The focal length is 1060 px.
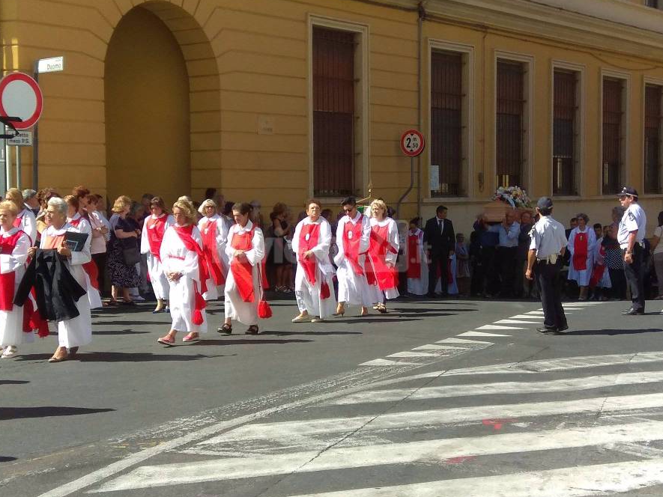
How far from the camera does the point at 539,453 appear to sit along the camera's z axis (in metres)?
7.01

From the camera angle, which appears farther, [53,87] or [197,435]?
[53,87]

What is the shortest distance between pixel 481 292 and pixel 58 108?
29.9ft

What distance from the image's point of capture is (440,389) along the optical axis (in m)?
9.42

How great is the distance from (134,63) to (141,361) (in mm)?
9719

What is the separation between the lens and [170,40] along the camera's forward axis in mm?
19777

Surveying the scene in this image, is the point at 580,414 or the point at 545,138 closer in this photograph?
the point at 580,414

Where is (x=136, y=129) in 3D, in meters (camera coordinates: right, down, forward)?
(-3.57, -2.19, 19.49)

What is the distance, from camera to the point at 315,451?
7.07 meters

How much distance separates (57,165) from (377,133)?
843 centimetres

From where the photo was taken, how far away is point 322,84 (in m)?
22.0

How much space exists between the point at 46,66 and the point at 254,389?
7.03 m

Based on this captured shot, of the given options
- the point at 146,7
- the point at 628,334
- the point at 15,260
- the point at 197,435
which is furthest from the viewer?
the point at 146,7

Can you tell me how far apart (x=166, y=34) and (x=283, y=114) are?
2698mm

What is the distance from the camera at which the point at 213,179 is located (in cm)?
1962

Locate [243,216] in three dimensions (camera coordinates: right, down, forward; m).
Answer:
(-1.10, -0.40, 13.36)

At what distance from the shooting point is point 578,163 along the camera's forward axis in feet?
99.2

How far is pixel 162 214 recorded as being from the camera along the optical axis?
51.1 ft

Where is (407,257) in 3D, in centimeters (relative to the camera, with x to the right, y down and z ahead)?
(146, 16, 2038)

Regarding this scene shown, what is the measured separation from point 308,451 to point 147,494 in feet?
4.40

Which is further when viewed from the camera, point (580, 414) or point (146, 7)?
point (146, 7)

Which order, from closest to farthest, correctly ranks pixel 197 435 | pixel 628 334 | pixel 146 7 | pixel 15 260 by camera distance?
pixel 197 435 < pixel 15 260 < pixel 628 334 < pixel 146 7

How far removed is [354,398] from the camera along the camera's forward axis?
8985 mm
